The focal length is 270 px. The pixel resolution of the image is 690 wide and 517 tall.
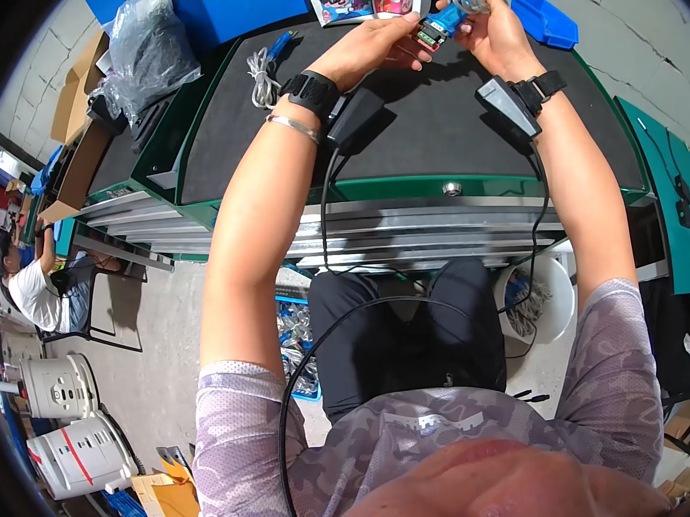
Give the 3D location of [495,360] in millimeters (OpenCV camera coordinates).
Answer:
(290, 201, 430)

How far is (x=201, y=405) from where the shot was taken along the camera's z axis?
0.17m

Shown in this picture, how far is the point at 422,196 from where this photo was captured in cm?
29.9

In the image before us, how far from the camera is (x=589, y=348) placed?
156mm

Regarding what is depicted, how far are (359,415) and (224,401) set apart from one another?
0.525 ft

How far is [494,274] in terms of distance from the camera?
87.9 cm

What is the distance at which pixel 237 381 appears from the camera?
0.18 m

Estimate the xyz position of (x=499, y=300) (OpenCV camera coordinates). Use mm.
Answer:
(475, 129, 713)

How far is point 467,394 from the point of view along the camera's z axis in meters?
0.28

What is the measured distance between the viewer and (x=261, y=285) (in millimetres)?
234

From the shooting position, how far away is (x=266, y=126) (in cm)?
21.5

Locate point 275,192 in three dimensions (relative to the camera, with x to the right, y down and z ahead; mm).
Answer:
(-60, -55, 215)

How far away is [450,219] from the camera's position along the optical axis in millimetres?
385
